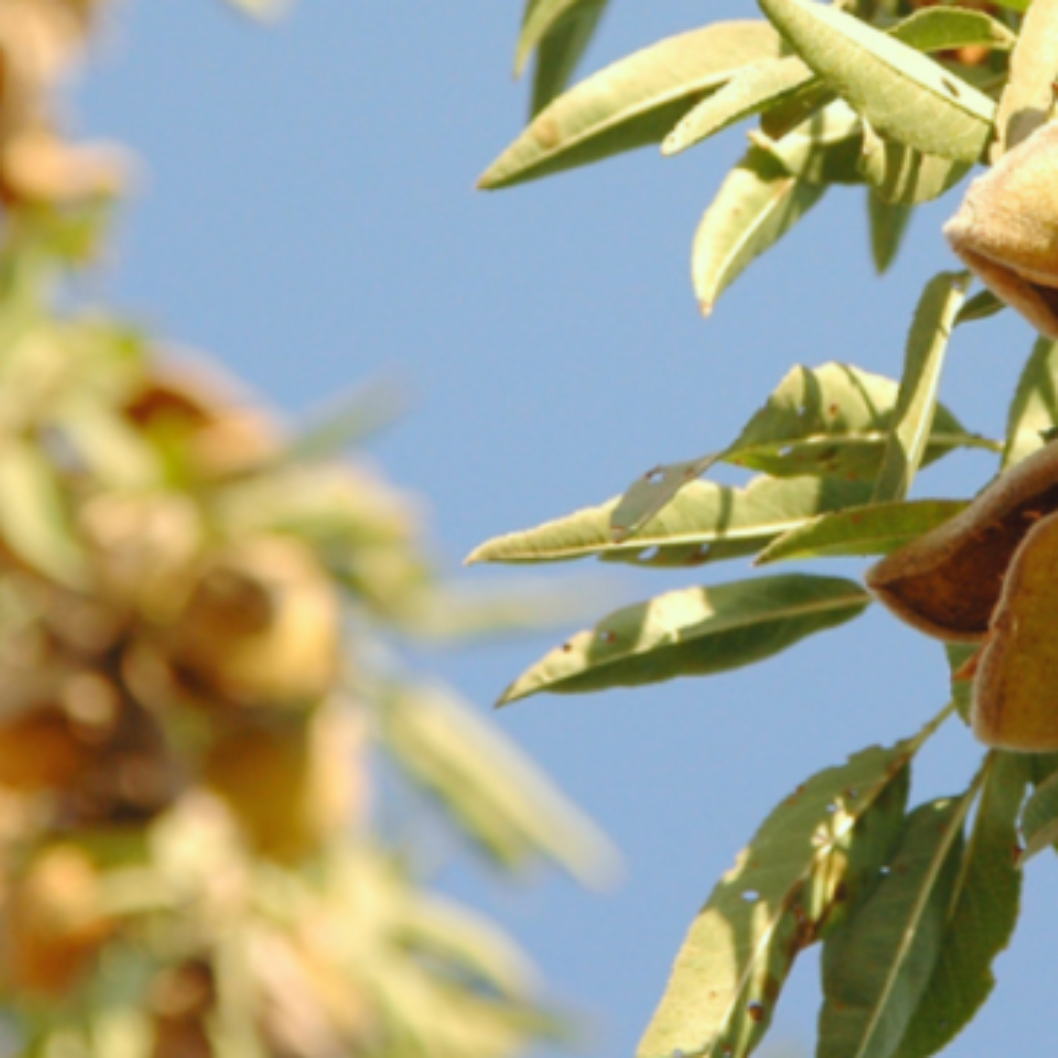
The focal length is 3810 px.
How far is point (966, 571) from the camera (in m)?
0.428
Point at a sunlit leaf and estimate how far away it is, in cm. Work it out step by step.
Location: (693, 635)
Endpoints: (501, 693), (864, 588)
Size in the image = sqrt((864 - 501)^2 + (693 - 588)^2) = 378 px
Real size ≈ 4.7 cm
Distance = focal length * real size / size in the image = 3810 * 4.7 / 378 = 47.4 cm
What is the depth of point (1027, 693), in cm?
41.3
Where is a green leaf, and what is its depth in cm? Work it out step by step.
Location: (681, 524)
Endpoints: (466, 556), (864, 492)
Size in the image = sqrt((864 - 466)^2 + (556 - 492)^2) = 403 px
Real size ≈ 4.9 cm
Distance = focal length * real size / size in the image = 3810 * 4.9 / 403 = 46.3 cm
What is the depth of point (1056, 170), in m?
0.414
